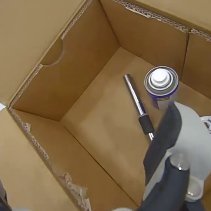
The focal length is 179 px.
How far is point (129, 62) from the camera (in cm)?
37.9
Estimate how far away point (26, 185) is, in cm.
21.7
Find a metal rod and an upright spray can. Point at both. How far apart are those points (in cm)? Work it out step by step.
Metal rod: pixel (140, 109), depth ~ 33.0 cm
Upright spray can: pixel (161, 87), depth ~ 24.0 cm
Gap across the image ~ 3.6 cm
Depth gap = 33.0 - 24.0 = 9.0 cm
Distance = sqrt(gap across the image**2 + depth gap**2) = sqrt(3.6**2 + 9.0**2) = 9.7 cm
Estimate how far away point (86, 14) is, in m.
0.273
